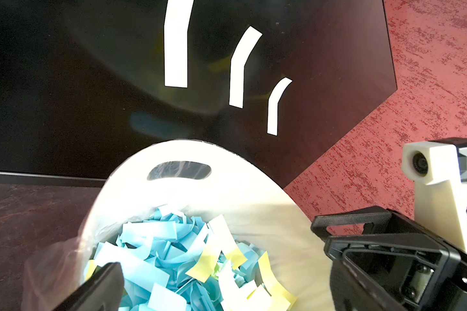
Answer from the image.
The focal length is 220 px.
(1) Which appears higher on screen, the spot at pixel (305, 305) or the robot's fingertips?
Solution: the robot's fingertips
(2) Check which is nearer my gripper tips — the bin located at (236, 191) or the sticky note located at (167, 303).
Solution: the sticky note
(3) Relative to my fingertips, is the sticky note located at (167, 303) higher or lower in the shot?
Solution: lower
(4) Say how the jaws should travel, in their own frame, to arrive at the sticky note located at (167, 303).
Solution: left 5.0 cm, down 10.4 cm, forward 4.6 cm
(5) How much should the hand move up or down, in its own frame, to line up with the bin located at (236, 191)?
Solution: down 10.0 cm
